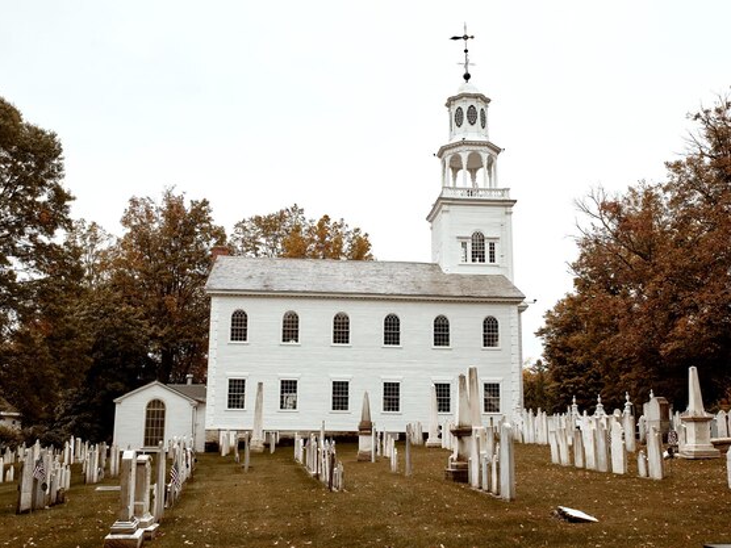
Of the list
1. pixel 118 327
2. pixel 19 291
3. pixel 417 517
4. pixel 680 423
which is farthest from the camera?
pixel 118 327

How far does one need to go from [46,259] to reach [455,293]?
61.8 feet

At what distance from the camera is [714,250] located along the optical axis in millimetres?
28094

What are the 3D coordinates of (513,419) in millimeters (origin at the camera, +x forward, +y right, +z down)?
(35562, 6896, 6806)

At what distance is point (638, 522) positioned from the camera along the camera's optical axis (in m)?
11.0

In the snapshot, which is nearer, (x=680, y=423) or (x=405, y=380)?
(x=680, y=423)

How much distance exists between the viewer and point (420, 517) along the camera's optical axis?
12.1 m

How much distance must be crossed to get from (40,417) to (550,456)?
18075 mm

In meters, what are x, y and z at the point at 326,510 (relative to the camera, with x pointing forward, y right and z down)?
(13.20, -0.67, 4.09)

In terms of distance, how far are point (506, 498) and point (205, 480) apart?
30.8 ft

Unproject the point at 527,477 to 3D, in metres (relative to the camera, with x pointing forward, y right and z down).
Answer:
(17.03, 3.63, 4.55)

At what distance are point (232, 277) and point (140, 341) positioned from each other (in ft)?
26.4

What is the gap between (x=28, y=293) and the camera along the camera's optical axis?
27031mm

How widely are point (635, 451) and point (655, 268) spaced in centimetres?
1140

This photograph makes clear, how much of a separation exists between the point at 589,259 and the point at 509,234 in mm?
4432

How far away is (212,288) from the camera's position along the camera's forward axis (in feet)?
118

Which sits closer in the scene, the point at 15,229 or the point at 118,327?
the point at 15,229

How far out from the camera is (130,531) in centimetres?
1021

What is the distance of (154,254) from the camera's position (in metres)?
47.0

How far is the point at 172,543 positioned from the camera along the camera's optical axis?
1056cm

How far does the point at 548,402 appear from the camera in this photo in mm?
48969

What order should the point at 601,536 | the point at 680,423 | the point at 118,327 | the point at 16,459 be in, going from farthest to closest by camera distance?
the point at 118,327 → the point at 16,459 → the point at 680,423 → the point at 601,536

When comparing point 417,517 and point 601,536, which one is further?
point 417,517
